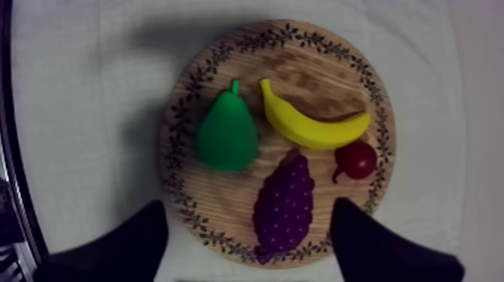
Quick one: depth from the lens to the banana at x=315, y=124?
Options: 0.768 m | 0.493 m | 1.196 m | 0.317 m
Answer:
0.317 m
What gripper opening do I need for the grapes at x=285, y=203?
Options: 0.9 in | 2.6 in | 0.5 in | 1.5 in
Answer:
2.6 in
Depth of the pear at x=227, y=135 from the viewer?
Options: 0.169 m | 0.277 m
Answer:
0.277 m
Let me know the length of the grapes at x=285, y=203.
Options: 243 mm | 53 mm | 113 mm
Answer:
113 mm
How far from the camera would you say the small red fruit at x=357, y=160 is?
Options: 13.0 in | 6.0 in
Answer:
13.0 in
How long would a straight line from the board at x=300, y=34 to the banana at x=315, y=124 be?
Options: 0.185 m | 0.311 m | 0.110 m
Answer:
0.110 m
